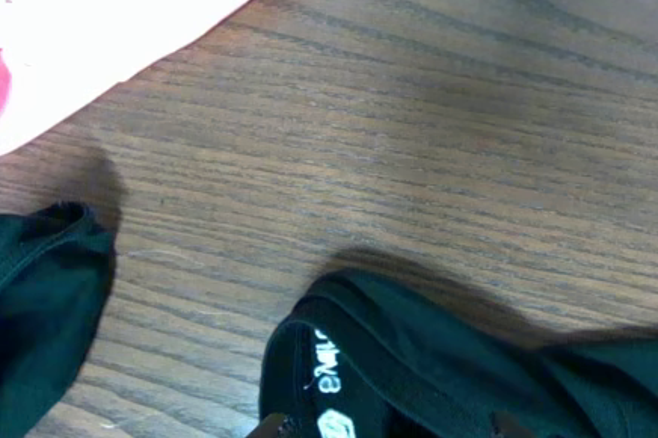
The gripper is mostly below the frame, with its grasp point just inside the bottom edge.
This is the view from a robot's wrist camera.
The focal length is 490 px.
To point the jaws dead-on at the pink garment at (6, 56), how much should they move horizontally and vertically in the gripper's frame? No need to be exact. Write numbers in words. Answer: left one hundred sixty-four millimetres, then up sixty millimetres
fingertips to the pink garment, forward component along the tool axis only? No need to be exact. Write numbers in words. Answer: one hundred sixty-one millimetres
